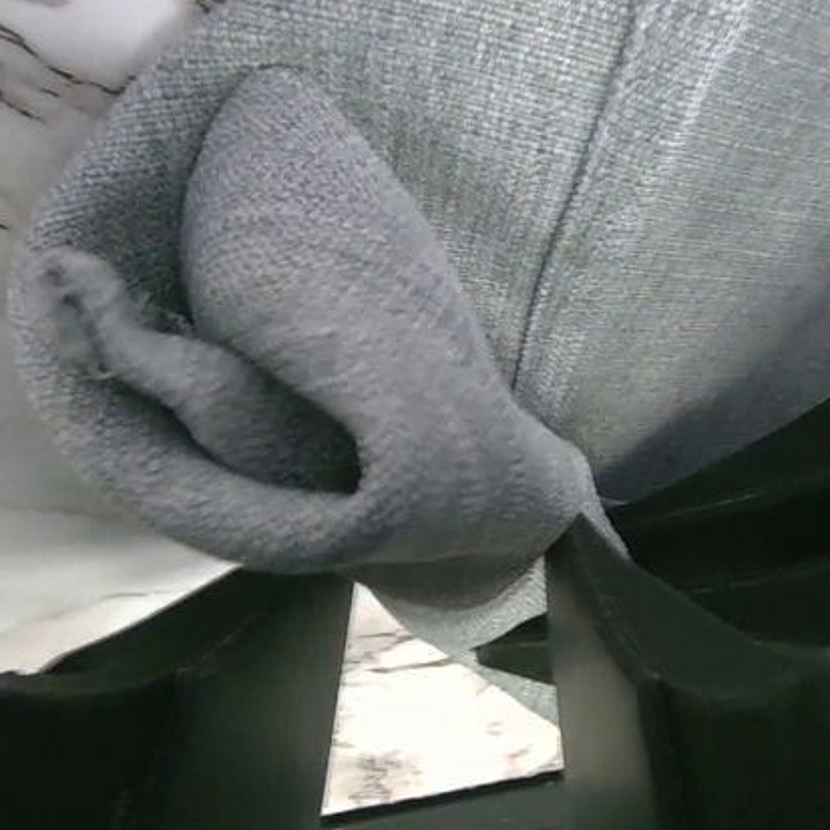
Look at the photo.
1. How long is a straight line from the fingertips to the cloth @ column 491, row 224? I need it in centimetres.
5.7
